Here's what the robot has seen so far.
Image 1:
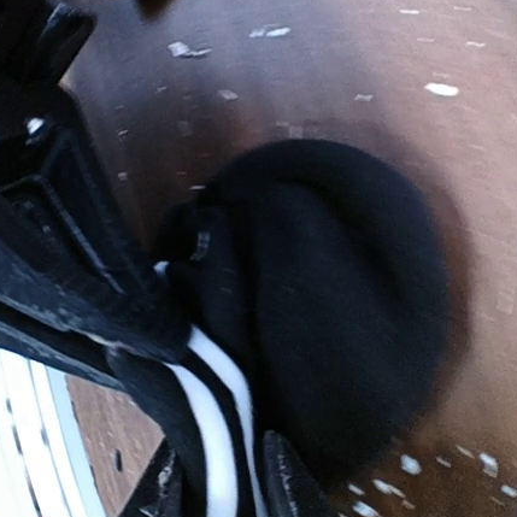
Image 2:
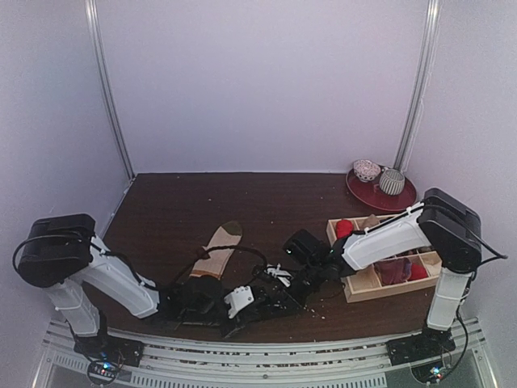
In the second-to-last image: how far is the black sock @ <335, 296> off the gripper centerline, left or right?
0.9 inches to the right
